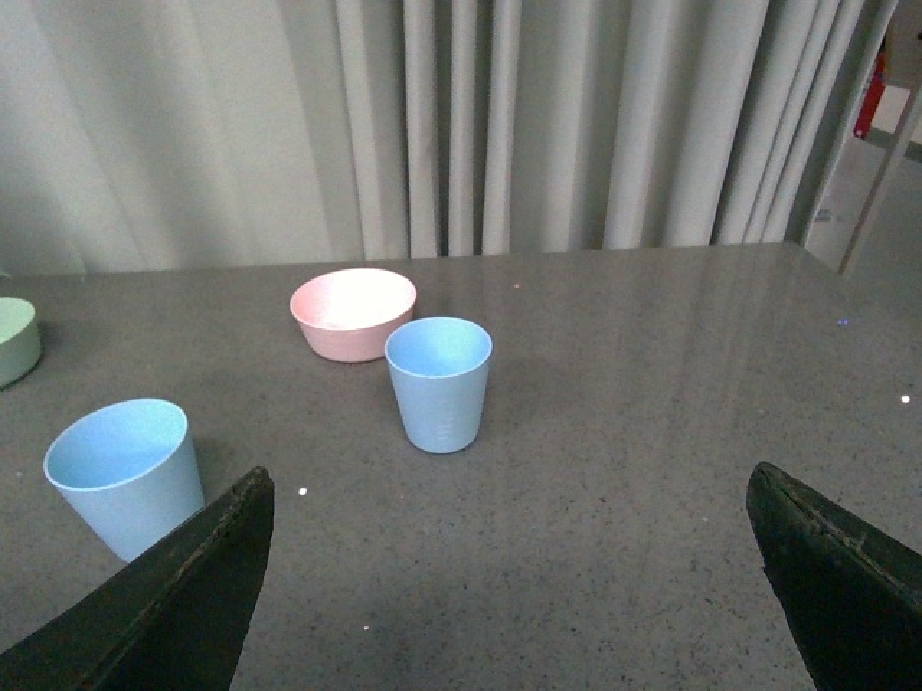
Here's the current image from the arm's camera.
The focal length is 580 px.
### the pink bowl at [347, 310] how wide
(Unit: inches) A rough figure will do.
4 inches

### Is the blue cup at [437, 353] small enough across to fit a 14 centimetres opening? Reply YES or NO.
YES

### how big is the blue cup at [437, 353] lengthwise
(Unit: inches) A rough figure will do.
4 inches

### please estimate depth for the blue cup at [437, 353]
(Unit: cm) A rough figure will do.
45 centimetres

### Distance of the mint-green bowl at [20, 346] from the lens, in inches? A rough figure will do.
20 inches

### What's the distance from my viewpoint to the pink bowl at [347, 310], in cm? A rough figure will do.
59 centimetres

